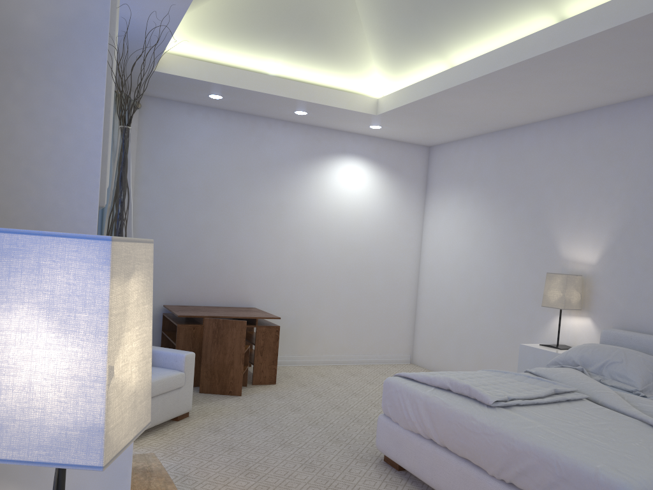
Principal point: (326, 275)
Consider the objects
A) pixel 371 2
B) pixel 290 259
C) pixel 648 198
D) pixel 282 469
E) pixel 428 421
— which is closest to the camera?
pixel 428 421

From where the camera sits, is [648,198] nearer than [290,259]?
Yes

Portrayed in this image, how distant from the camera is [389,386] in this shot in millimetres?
3258

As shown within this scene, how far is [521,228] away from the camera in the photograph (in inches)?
201

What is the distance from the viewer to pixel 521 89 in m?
4.11

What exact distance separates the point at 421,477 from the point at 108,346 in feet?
8.13

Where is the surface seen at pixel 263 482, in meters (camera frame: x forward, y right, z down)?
(2.92, -0.32, 1.07)

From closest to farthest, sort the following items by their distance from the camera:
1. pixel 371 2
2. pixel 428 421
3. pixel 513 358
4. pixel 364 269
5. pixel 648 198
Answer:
pixel 428 421
pixel 648 198
pixel 371 2
pixel 513 358
pixel 364 269

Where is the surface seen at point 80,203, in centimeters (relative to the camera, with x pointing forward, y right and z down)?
(126, -55, -16)

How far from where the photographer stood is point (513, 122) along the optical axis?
509 cm

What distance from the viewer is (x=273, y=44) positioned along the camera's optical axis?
4.62 m

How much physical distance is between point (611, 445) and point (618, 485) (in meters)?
0.39

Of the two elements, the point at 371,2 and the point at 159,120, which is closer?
the point at 371,2

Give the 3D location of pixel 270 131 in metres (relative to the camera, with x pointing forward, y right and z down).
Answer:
(5.65, -0.56, -1.44)

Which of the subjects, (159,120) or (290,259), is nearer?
(159,120)

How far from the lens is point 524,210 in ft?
16.7

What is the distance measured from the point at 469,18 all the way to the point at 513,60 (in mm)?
490

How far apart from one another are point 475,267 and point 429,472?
314 centimetres

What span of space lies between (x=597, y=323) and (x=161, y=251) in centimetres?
380

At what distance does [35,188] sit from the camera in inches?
48.2

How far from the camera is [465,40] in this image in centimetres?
406

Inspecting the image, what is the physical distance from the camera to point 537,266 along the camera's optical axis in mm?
4905

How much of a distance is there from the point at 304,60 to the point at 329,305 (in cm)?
250
